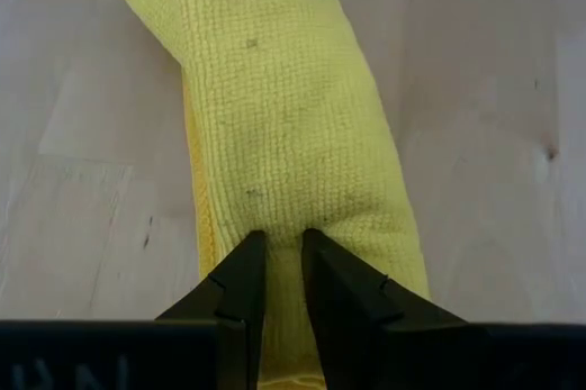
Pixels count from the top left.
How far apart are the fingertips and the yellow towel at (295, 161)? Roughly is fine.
The gap is 3 centimetres.

